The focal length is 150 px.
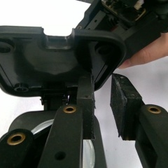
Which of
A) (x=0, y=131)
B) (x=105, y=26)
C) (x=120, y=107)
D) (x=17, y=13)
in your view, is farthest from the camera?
(x=17, y=13)

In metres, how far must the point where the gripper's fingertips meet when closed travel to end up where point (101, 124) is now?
0.114

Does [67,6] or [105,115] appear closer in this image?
[105,115]

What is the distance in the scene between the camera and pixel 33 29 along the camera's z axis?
68 millimetres

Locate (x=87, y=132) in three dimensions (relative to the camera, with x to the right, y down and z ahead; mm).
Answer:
(2, 25, 80)

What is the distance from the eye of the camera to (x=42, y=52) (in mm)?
79

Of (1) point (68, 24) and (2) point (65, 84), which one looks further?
(1) point (68, 24)

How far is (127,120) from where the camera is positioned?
78 millimetres

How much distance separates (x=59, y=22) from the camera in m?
0.287

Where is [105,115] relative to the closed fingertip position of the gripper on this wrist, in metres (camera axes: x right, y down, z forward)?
(0.020, 0.039, 0.110)

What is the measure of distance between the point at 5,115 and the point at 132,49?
6.79 inches

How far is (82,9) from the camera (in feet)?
1.032

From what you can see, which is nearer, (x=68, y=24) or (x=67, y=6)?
(x=68, y=24)

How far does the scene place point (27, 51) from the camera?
7.2 centimetres

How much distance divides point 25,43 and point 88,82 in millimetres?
38

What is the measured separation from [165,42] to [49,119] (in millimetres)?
135

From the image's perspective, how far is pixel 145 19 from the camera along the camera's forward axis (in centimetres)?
12.4

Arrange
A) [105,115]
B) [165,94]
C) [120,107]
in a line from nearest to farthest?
[120,107] < [105,115] < [165,94]

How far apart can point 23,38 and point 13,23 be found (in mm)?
235

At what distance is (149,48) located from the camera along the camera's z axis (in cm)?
15.3

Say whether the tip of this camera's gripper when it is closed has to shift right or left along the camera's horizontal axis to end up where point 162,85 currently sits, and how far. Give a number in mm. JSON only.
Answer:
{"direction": "right", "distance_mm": 127}

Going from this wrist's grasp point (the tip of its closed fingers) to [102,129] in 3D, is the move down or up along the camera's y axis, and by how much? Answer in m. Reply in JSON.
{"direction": "down", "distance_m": 0.058}

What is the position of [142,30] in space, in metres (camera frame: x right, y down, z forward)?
(0.049, -0.045, 0.125)

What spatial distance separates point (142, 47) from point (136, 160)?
149 millimetres

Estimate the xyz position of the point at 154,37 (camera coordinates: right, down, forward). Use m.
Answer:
(0.063, -0.042, 0.134)

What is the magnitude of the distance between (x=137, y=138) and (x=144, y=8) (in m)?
0.107

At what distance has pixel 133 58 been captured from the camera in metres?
0.160
